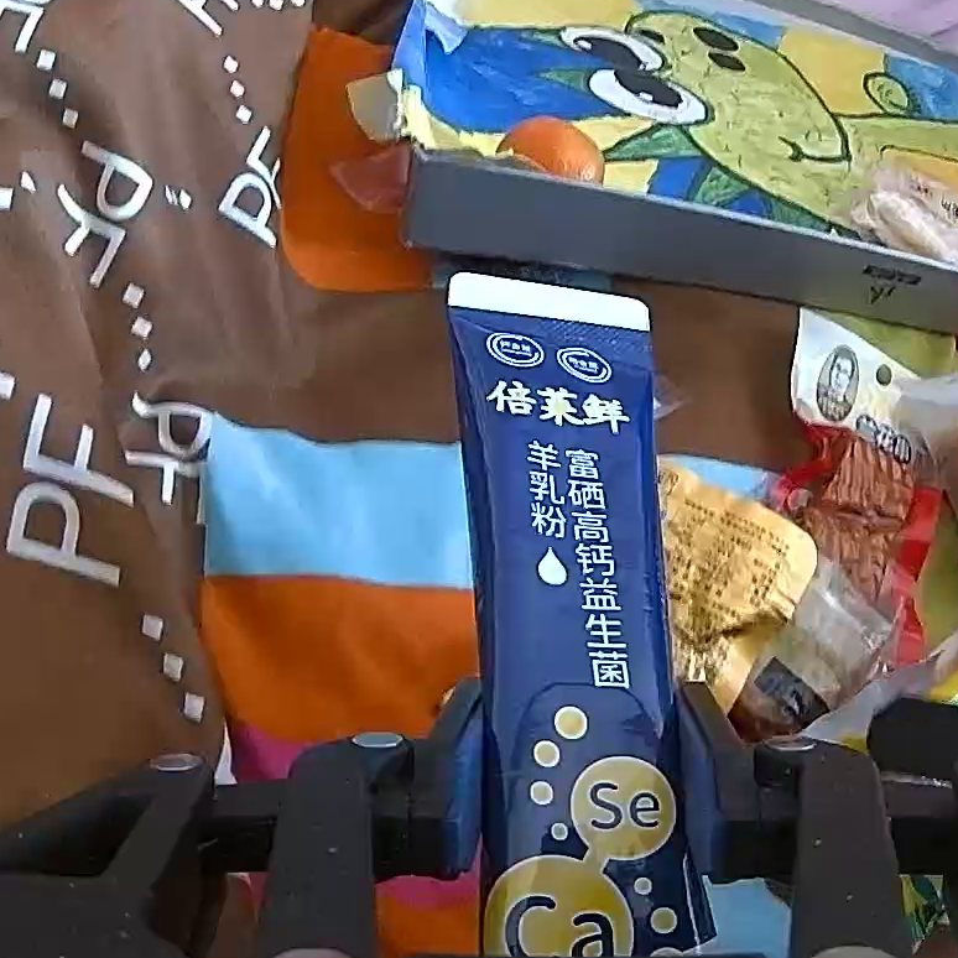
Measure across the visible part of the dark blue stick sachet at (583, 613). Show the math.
Physical size ≈ 3.1 cm
Edges: (477, 619), (668, 609)
Size in pixels = √((668 - 477)² + (619 - 609)²) = 191 px
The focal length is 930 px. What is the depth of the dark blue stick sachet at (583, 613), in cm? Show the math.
Distance from the camera = focal length × physical size / size in pixels = 930 × 3.1 / 191 = 15.1 cm
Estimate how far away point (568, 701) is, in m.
0.136
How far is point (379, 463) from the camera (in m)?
0.240
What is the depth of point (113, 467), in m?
0.175
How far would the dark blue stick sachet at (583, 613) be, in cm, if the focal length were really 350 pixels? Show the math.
Distance from the camera = focal length × physical size / size in pixels = 350 × 3.1 / 191 = 5.7 cm
